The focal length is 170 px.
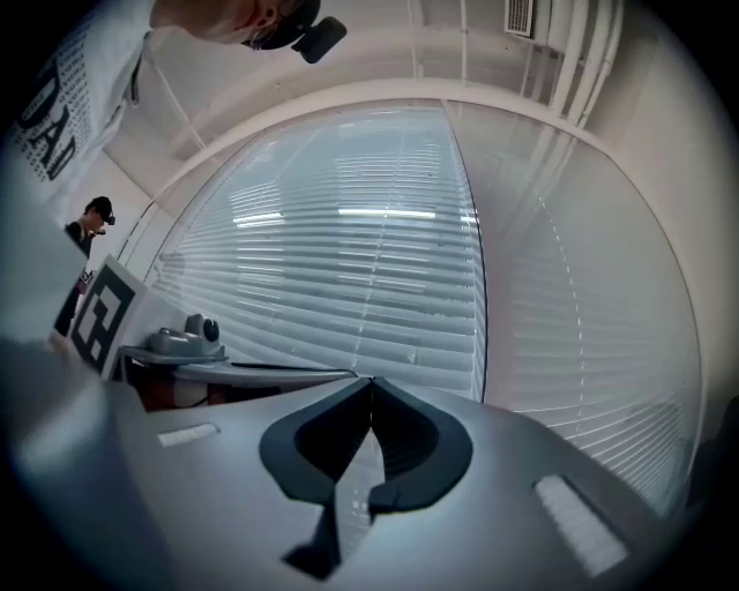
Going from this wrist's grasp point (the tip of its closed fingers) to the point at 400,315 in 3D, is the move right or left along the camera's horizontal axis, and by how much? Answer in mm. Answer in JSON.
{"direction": "right", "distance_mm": 46}

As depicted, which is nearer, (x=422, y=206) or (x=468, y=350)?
(x=468, y=350)

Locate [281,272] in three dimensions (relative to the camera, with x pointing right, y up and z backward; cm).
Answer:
(-15.9, 3.3, -28.9)

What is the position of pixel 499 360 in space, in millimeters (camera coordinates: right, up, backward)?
(163, -88, -183)

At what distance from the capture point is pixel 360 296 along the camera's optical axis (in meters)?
0.249

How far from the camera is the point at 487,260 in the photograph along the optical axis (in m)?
0.237

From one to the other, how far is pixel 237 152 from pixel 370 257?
4.002 feet

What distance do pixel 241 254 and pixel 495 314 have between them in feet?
1.590

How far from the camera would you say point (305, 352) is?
0.744ft

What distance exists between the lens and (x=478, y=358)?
0.188 meters

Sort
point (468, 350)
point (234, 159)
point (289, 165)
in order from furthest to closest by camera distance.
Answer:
1. point (234, 159)
2. point (289, 165)
3. point (468, 350)

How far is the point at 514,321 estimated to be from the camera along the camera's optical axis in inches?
7.87

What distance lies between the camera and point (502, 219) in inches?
10.38

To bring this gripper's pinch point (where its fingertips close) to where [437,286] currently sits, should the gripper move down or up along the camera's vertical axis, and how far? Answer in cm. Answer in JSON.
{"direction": "up", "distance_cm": 6.0}

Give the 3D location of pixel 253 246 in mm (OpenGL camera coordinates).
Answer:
(-256, 98, -333)

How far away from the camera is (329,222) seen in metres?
0.319

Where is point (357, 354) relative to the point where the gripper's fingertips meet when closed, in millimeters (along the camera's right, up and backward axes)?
(-10, -29, -111)

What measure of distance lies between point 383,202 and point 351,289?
191 mm

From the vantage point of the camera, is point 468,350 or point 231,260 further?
point 231,260

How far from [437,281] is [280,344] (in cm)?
24.8

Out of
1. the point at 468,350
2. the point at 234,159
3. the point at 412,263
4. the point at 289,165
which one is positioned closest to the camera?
the point at 468,350

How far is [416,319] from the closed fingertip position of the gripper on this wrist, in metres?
0.137

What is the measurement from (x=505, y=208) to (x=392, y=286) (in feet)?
0.924

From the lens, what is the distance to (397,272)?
0.255 m

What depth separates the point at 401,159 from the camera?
0.376m

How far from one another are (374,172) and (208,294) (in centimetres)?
47.2
